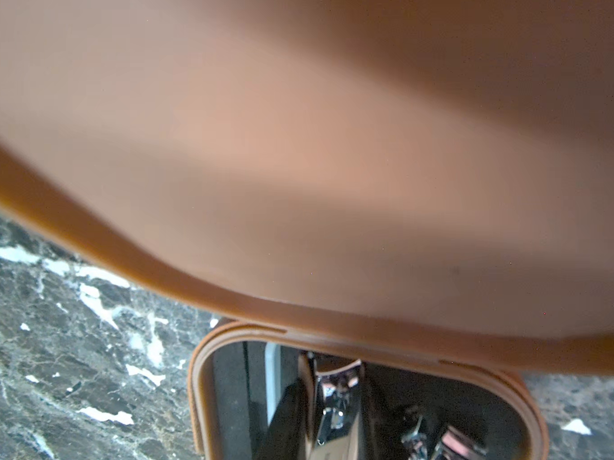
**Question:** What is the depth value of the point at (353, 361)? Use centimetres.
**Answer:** 9

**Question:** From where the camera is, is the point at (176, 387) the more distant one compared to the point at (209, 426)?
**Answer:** yep

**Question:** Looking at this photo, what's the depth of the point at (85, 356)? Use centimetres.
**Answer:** 15

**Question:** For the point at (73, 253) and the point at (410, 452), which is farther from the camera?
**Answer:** point at (73, 253)

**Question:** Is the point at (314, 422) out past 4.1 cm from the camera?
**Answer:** yep

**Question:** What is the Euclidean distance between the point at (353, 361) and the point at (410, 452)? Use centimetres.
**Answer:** 4

